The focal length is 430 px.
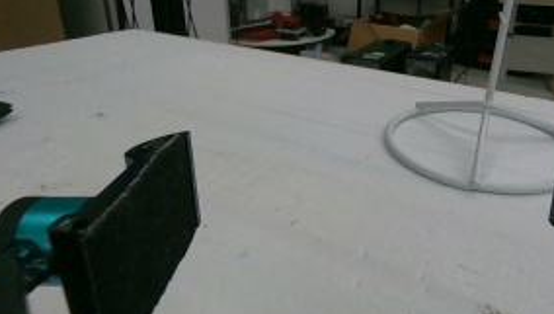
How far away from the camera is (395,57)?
167.4 centimetres

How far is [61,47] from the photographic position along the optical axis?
599mm

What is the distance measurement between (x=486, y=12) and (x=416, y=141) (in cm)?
263.2

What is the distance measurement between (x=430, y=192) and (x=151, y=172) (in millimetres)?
198

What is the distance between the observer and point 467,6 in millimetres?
2494

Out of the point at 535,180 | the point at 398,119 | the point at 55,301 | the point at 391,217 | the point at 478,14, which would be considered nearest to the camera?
the point at 55,301

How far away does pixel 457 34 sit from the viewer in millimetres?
2614

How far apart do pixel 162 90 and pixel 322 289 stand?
0.300m

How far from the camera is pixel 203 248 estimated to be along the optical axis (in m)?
0.210

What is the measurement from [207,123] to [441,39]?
255.4 cm

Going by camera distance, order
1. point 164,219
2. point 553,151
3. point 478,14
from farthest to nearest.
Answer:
point 478,14 → point 553,151 → point 164,219

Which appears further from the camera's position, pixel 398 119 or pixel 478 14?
pixel 478 14

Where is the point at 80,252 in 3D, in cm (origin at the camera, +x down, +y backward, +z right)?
(1.3, -6.1, -2.6)

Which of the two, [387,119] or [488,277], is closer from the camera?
[488,277]

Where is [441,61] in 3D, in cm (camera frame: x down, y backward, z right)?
(-40.3, -170.3, 69.6)

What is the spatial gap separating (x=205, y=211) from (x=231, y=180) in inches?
1.31

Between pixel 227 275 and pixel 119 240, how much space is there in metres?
0.130

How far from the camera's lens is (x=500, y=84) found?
1676mm

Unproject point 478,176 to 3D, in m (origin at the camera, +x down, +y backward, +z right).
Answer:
(0.012, -0.253, 0.126)

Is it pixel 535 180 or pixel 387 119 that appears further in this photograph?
pixel 387 119

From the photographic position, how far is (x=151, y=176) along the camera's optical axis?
0.264ft

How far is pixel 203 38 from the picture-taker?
99.73 inches

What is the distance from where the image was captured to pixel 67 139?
32.9 centimetres
